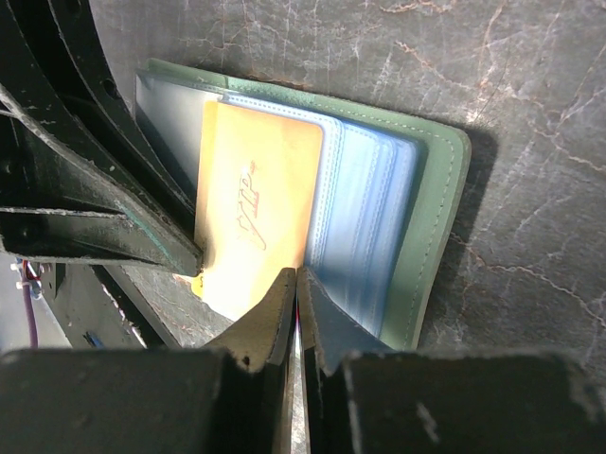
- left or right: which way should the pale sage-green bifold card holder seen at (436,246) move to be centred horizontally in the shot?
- Left
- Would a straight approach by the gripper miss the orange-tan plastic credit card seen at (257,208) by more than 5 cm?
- No
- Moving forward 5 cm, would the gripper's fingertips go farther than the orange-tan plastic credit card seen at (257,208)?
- Yes
